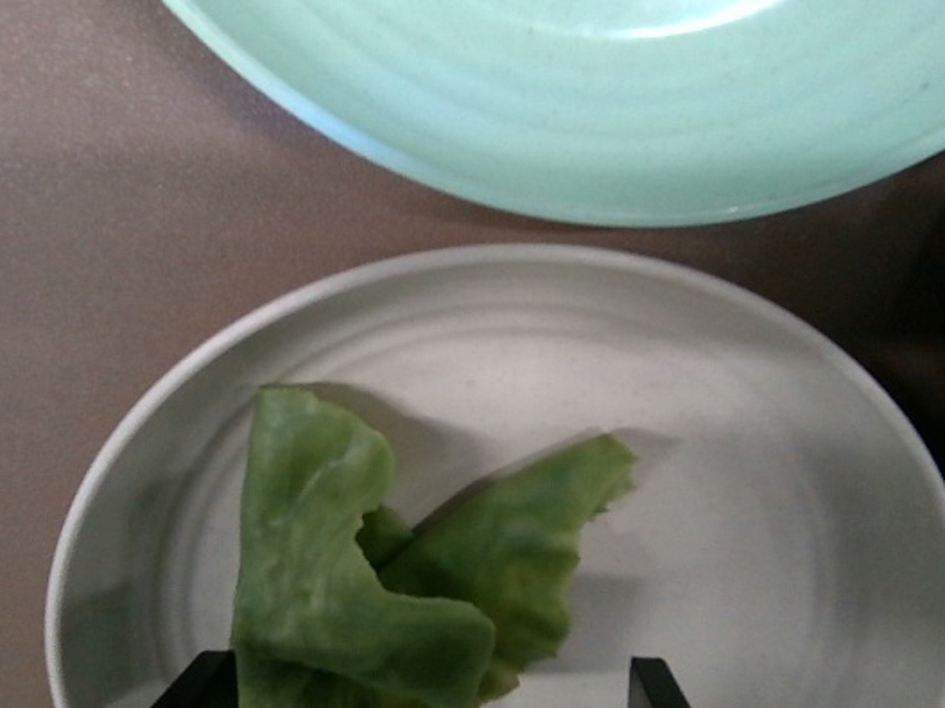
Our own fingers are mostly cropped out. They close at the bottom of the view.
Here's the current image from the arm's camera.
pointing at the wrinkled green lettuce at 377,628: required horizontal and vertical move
Left by 0.8 centimeters, then up by 3.0 centimeters

